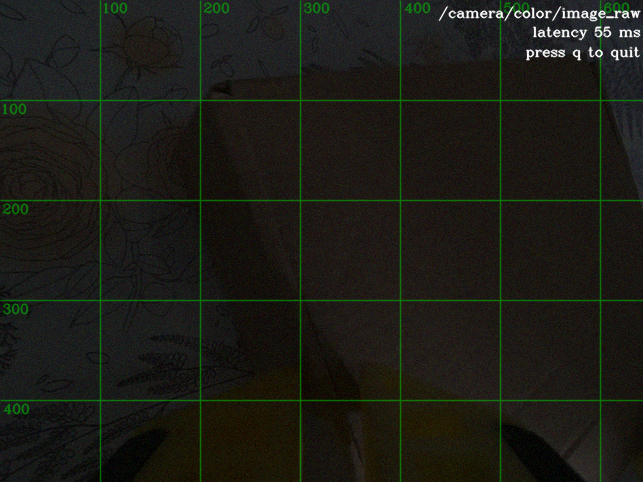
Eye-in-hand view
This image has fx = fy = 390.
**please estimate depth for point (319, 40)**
Roughly 15.9 centimetres

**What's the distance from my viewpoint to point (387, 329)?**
Roughly 10.8 centimetres

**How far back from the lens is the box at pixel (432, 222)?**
Roughly 12.6 centimetres

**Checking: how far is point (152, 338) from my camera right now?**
Roughly 10.9 centimetres

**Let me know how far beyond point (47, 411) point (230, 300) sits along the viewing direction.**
Roughly 2.5 centimetres

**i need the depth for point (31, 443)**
Roughly 9.1 centimetres

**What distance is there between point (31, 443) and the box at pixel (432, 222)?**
Roughly 12.2 centimetres

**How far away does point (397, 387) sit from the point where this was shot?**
Roughly 7.9 centimetres

